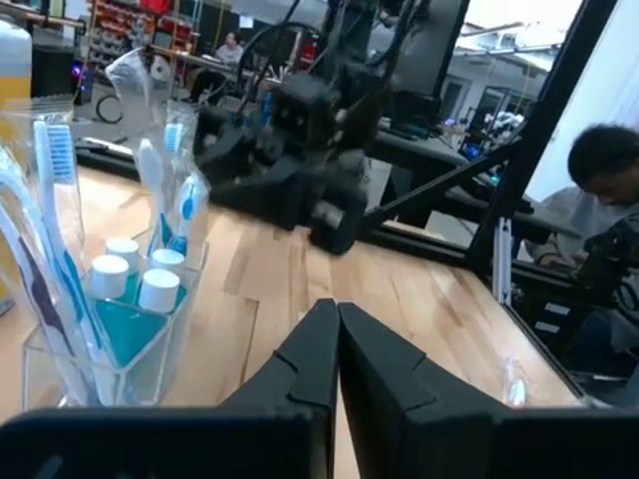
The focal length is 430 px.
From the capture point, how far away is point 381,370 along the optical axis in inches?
2.74

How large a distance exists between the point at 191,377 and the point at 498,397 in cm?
29.9

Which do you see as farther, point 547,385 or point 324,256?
point 324,256

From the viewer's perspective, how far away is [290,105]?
34.6cm

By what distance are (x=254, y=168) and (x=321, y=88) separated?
84 millimetres

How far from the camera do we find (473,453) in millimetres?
41

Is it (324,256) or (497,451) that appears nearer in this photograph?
(497,451)

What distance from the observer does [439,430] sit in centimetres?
4.9

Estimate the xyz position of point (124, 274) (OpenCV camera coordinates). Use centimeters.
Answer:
(-12.4, 2.2, 26.6)

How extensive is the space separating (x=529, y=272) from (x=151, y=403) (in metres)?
0.729

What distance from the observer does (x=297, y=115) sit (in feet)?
1.128

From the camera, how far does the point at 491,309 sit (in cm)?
64.3

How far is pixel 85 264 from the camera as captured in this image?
428 mm

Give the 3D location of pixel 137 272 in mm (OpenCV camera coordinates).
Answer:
(-125, 22, 288)

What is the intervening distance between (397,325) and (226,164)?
284 millimetres

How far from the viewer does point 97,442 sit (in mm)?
34

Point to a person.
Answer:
(627, 200)

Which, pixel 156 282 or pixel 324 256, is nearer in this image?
pixel 156 282
